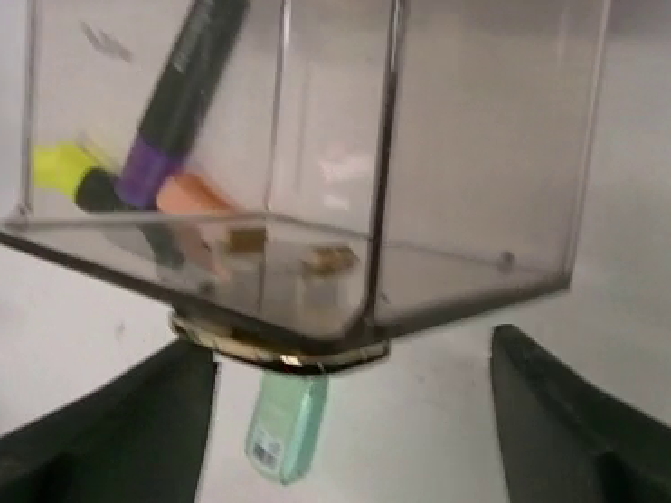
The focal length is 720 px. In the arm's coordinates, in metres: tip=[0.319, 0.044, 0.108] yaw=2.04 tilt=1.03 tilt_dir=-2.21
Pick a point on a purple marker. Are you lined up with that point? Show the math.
Purple marker: pixel (170, 120)
Where the gripper would land if lowered vertically: (532, 312)
Error right in the image ≈ -0.153 m
Error up in the image ≈ 0.074 m
Image right, in the arm's axes = (cos(yaw), sin(yaw)) = (cos(2.04), sin(2.04)) = (-0.452, 0.892)
Image up, in the arm's axes = (-sin(yaw), cos(yaw)) = (-0.892, -0.452)
Move = error right * image right + error up * image up = -0.153 * (-0.452, 0.892) + 0.074 * (-0.892, -0.452) = (0.003, -0.170) m
Target = tip + move = (0.319, 0.044) + (0.003, -0.170) = (0.322, -0.126) m
Distance to move = sqrt(0.003^2 + (-0.170)^2) = 0.170 m
Lined up (within 0.02 m)? 0.170 >= 0.02, so no
